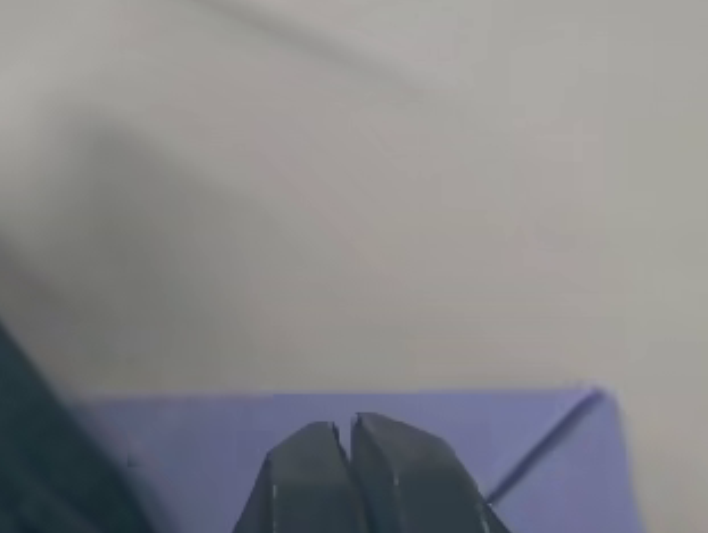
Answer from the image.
Camera distance of the spot at (x=301, y=488)? Answer in mm. Format: JSON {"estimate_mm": 74}
Tell me which of the spot at (x=328, y=511) and the spot at (x=310, y=315) sits nearer to the lens. Format: JSON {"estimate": "spot at (x=328, y=511)"}
what depth is the spot at (x=483, y=511) at
Answer in mm. Format: JSON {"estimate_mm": 73}
Distance, the spot at (x=328, y=511) to the spot at (x=588, y=386)? Answer in mm. Format: JSON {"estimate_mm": 56}
